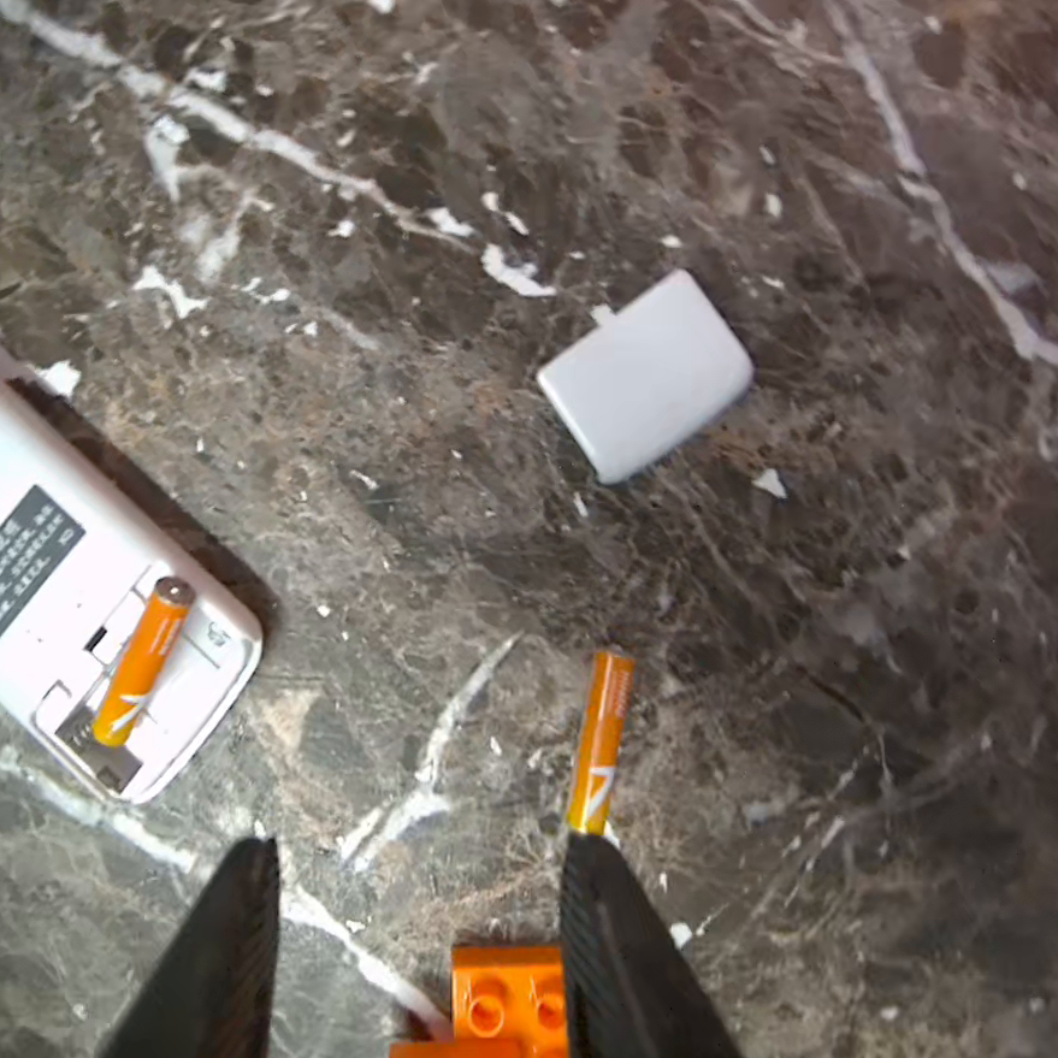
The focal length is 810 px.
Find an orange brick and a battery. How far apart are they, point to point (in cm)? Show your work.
Orange brick: pixel (506, 981), depth ≈ 20.1 cm
Battery: pixel (169, 606), depth ≈ 19.2 cm
Difference in the image plane ≈ 12.0 cm
Depth difference = 20.1 − 19.2 = 0.9 cm
Total distance = √(difference in the image plane² + depth difference²) = √(12.0² + 0.9²) = 12.0 cm
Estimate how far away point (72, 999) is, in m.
0.211
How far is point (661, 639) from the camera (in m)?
0.214
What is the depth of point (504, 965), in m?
0.202
